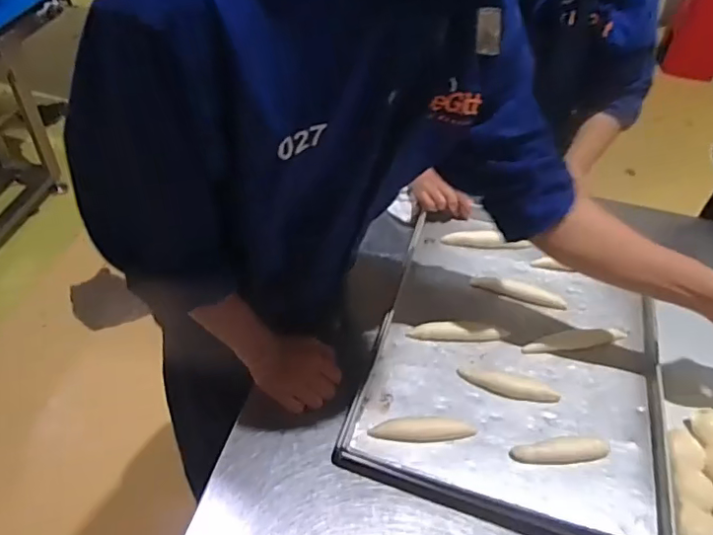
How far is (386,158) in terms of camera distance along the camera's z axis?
1.794 feet

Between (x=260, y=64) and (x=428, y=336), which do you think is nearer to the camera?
(x=260, y=64)

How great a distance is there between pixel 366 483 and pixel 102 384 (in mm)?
1693

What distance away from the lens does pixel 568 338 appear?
830mm

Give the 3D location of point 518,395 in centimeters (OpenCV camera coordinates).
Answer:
(22.4, 17.8, 78.0)

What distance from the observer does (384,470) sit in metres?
0.686

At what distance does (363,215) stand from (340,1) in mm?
241

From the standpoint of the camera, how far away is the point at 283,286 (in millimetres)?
675

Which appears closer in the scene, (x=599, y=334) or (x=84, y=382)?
(x=599, y=334)

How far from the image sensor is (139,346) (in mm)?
2198

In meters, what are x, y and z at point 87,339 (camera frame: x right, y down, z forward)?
(-0.992, 0.263, 1.990)

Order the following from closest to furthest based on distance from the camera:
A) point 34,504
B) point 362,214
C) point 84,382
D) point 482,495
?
point 362,214
point 482,495
point 34,504
point 84,382

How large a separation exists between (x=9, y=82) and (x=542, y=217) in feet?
6.782

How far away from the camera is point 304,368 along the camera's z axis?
74.6cm

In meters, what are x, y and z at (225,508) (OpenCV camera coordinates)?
(-0.155, 0.285, 0.646)

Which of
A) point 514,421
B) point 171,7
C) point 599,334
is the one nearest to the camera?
point 171,7

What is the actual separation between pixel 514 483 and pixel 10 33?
219.4 cm

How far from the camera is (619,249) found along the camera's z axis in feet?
2.335

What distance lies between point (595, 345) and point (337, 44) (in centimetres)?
60.2

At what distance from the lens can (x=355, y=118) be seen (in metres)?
0.495

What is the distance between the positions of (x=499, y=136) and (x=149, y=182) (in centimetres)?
38.1

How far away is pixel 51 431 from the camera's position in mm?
1867

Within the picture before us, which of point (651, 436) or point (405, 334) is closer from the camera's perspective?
point (651, 436)
